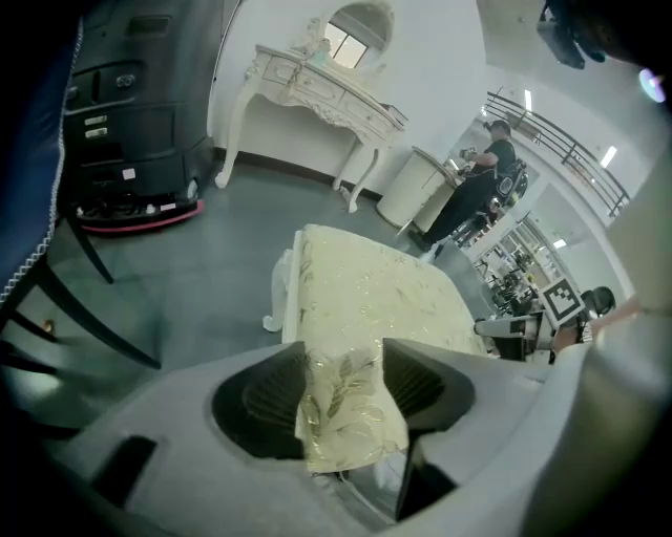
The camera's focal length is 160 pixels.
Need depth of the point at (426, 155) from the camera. I'd say 44.1 inches.
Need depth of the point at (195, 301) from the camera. I'd say 15.1 inches.
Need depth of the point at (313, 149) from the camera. I'd say 45.2 inches.
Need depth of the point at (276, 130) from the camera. I'd say 36.2 inches.
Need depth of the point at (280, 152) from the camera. I'd say 42.4 inches.
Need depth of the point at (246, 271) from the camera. I'd say 21.1 inches.
